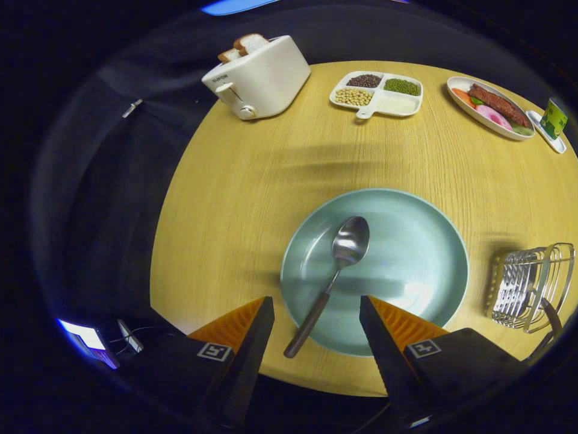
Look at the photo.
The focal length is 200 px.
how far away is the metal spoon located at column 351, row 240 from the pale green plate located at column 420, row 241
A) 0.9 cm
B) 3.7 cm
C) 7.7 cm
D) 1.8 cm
C)
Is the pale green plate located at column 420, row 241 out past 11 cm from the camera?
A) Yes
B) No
A)
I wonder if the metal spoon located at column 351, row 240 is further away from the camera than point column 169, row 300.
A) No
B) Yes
A)
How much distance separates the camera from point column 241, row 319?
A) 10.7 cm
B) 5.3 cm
A)
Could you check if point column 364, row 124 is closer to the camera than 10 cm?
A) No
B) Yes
A)
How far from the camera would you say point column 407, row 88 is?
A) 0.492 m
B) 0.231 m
B)
